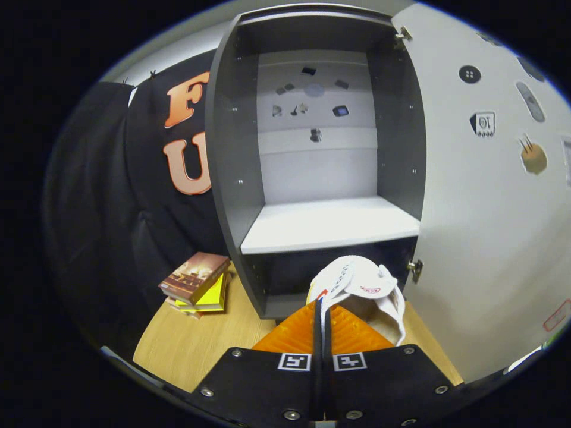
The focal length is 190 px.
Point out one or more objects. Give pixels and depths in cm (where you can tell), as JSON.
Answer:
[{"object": "wooden table", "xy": [204, 344], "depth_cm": 40.0}, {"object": "smooth white shelf", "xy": [330, 223], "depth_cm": 38.0}, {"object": "grey boxy shoe cabinet", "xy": [235, 178], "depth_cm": 34.9}, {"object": "white fabric shoe", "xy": [360, 285]}]

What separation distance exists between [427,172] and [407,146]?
102 millimetres

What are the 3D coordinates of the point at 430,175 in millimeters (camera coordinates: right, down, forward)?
(240, -79, 257)

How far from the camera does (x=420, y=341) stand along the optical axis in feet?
0.960

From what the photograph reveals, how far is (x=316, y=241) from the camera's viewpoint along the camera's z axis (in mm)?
322

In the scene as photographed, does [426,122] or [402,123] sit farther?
[402,123]

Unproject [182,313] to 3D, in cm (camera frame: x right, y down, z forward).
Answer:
(-38.0, 37.8, 52.4)

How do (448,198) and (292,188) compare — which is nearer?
(448,198)

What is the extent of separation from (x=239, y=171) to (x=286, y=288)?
33.4 cm

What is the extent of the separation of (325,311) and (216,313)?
1.844 feet

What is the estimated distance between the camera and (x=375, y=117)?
0.466 metres

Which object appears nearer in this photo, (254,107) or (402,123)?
(402,123)

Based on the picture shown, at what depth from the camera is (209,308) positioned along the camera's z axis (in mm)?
494

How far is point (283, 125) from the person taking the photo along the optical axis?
50.1 centimetres

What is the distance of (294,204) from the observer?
0.542 metres

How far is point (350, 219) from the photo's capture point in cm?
38.8

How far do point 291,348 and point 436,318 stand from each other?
333 millimetres

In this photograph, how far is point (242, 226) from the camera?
36.9cm
